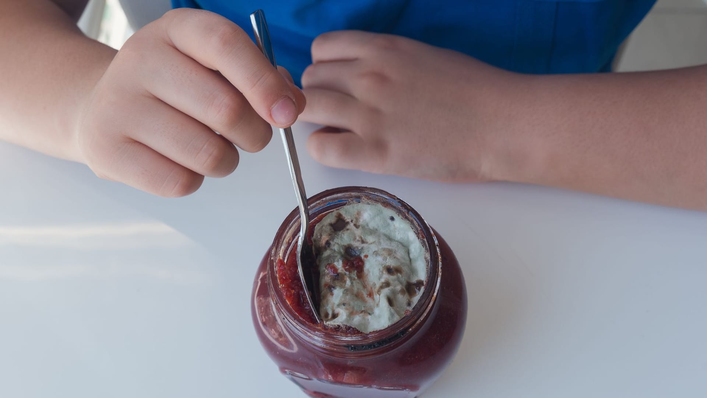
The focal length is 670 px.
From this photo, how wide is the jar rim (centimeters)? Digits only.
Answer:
6.5
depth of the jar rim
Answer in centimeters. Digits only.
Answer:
24.4
